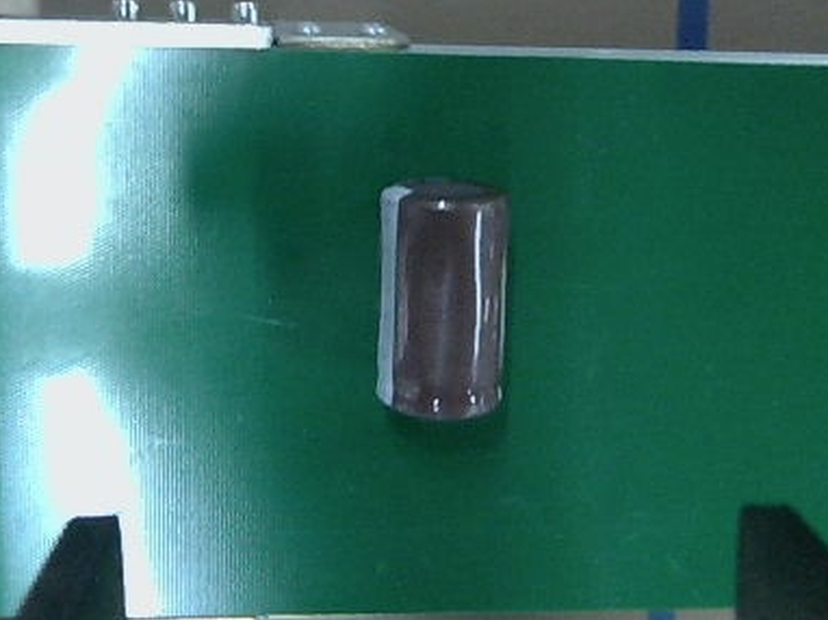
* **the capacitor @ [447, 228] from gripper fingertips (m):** 0.09
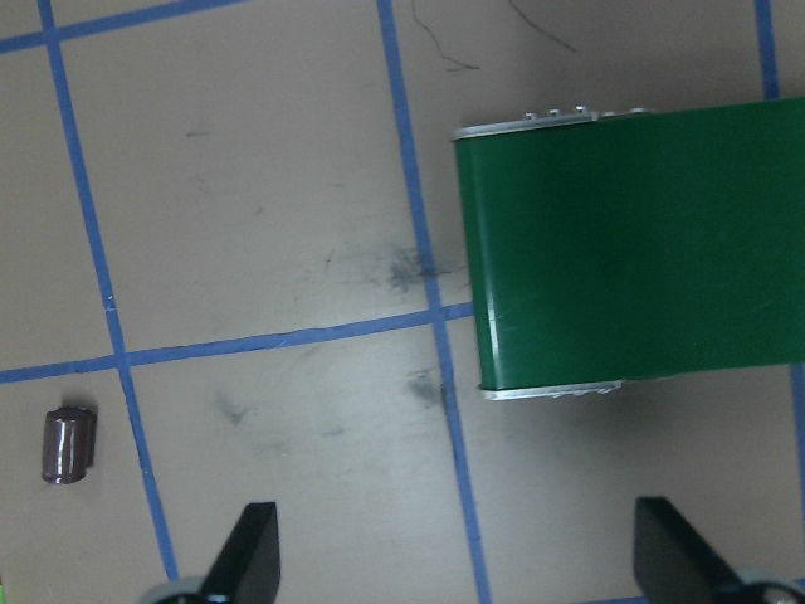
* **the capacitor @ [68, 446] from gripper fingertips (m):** 0.38
